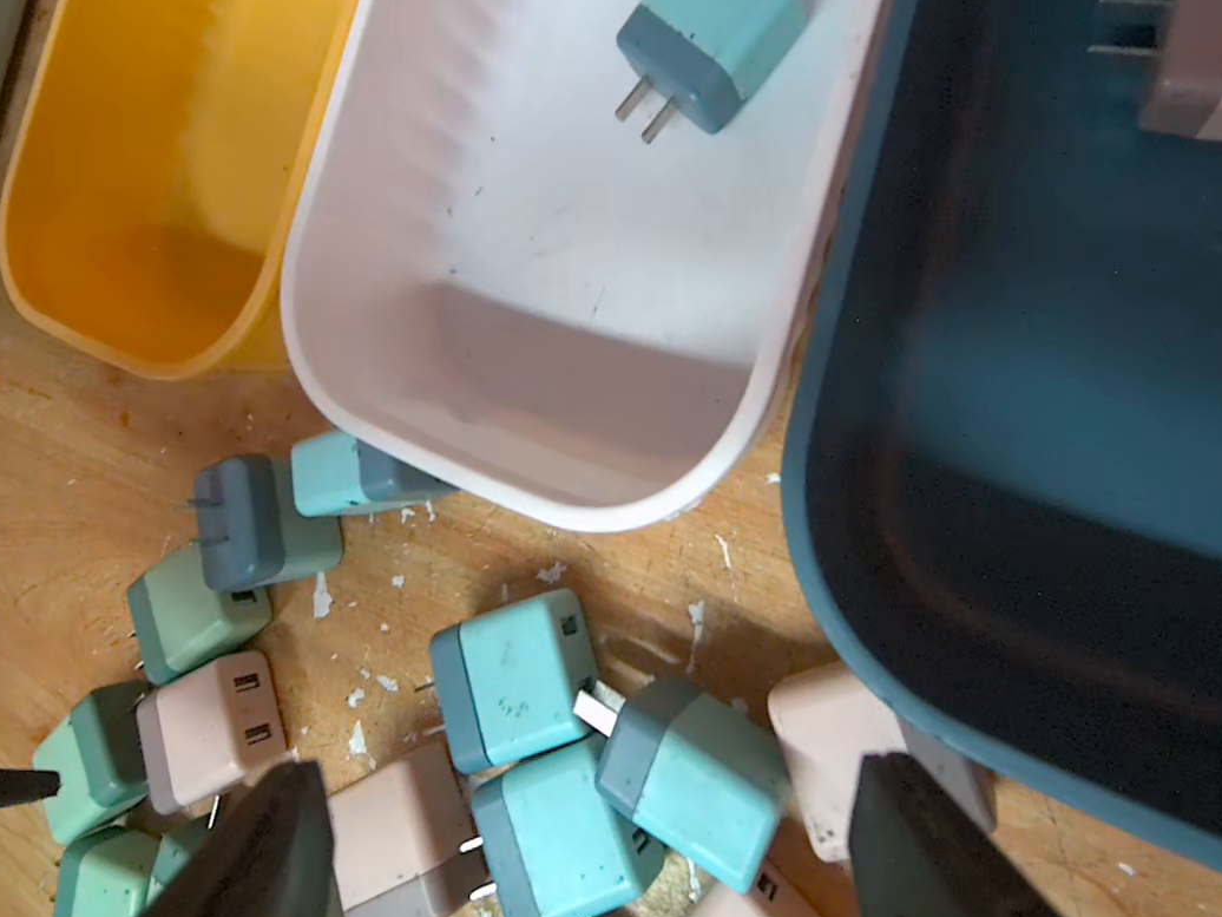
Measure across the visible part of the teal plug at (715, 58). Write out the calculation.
Real size: about 4.5 cm
Opposite edges: (643, 0), (756, 91)
Size in the image = sqrt((756 - 643)^2 + (91 - 0)^2) = 145 px
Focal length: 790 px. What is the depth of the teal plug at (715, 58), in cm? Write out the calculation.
Distance = focal length * real size / size in the image = 790 * 4.5 / 145 = 24.5 cm
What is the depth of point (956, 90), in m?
0.228
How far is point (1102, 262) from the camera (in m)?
0.214
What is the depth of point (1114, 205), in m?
0.215
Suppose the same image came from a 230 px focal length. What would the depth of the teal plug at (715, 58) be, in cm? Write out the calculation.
Distance = focal length * real size / size in the image = 230 * 4.5 / 145 = 7.1 cm
